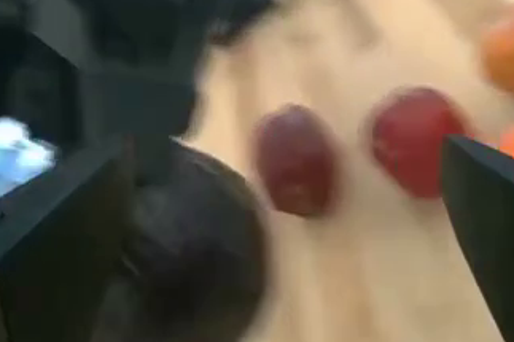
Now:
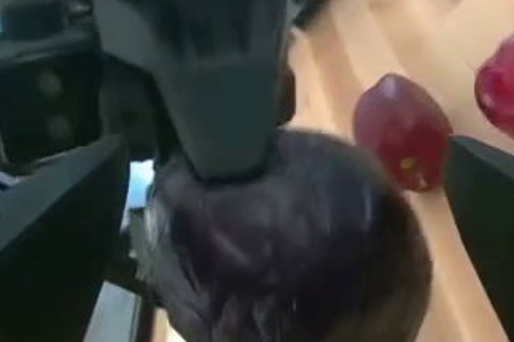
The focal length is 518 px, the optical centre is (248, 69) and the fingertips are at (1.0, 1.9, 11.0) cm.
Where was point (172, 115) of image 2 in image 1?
[84, 110]
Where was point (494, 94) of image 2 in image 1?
[383, 138]
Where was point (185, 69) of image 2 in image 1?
[108, 72]
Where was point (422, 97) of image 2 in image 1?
[322, 130]
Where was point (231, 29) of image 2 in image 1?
[157, 46]
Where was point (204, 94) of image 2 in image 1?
[119, 98]
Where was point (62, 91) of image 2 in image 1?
out of view
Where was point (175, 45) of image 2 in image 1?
[103, 48]
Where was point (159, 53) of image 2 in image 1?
[87, 51]
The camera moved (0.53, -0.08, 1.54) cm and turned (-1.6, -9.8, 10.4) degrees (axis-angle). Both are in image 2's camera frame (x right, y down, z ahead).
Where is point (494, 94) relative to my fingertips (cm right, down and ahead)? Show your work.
Same point in image 1: (383, 138)
Lens distortion: small
With the camera's turn undone = (383, 138) rotated by (1.6, 9.8, -10.4) degrees = (492, 92)
Shift in x = 492 - 494 = -2 px, too small to triangulate
Estimated depth: about 27.6 cm
Right of the camera = (x - centre x) * depth / focal length = (494 - 248) * 27.6 / 518 = 13.1 cm
Down from the camera = (y - centre y) * depth / focal length = (94 - 69) * 27.6 / 518 = 1.3 cm
Offset = (right, down, depth) - fingertips = (13.1, 1.3, 27.6) - (1.0, 1.9, 11.0) = (12.1, -0.6, 16.6) cm
Is that point where the fingertips would close? no
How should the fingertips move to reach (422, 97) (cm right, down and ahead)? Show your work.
Same point in image 1: (322, 130)
Lens distortion: small
With the camera's turn undone = (322, 130) rotated by (1.6, 9.8, -10.4) degrees = (424, 95)
Shift in x = 424 - 422 = 2 px, too small to triangulate
Estimated depth: about 34.7 cm
Right of the camera = (x - centre x) * depth / focal length = (422 - 248) * 34.7 / 518 = 11.7 cm
Down from the camera = (y - centre y) * depth / focal length = (97 - 69) * 34.7 / 518 = 1.9 cm
Offset = (right, down, depth) - fingertips = (11.7, 1.9, 34.7) - (1.0, 1.9, 11.0) = (10.7, 0.0, 23.7) cm
Is that point where the fingertips would close? no
